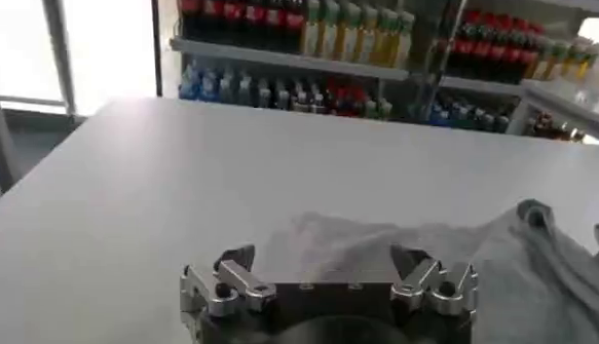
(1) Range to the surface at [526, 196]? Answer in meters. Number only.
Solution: 0.442
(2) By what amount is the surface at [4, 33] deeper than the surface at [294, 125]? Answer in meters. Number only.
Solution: 1.144
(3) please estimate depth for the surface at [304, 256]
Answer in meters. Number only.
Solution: 0.289
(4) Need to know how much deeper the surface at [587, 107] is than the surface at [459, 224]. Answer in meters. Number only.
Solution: 0.641
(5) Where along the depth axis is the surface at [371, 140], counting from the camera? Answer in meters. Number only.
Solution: 0.522
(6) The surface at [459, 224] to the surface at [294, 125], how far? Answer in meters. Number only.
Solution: 0.273
